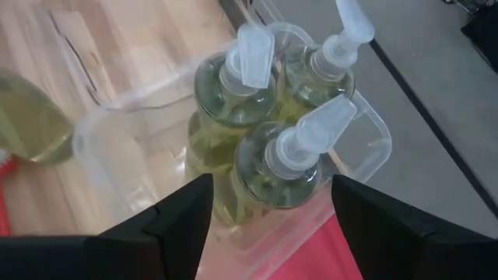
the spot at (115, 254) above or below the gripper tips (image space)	Below
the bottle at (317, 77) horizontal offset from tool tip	Right by 3.8 cm
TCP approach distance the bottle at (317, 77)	8.8 cm
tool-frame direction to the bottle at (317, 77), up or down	Up
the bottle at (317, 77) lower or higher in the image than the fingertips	Higher
